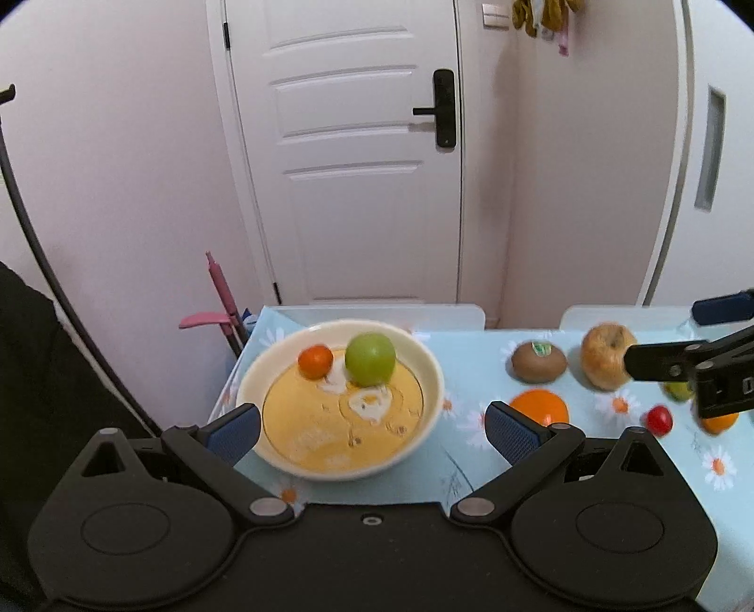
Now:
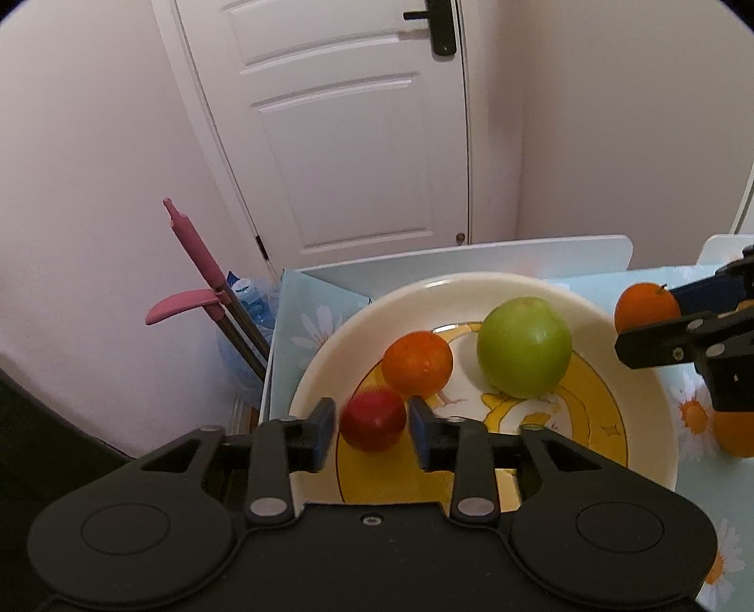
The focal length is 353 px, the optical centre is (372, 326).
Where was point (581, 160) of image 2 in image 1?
[544, 247]
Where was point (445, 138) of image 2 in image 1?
[440, 220]
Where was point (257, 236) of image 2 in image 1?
[274, 282]
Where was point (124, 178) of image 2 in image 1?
[174, 217]
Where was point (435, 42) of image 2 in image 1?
[439, 136]
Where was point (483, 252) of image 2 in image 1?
[372, 310]
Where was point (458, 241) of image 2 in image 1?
hidden
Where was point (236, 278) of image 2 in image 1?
[249, 314]
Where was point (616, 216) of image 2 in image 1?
[563, 297]
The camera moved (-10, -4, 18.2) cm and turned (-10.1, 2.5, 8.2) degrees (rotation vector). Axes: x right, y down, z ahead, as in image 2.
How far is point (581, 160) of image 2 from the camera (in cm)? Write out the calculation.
Match in image 1: (544, 247)
Lens distortion: too large to triangulate
Depth: about 65.8 cm
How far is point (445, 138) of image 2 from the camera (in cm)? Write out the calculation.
Match in image 1: (440, 220)
Lens distortion: too large to triangulate
Depth: about 95.2 cm
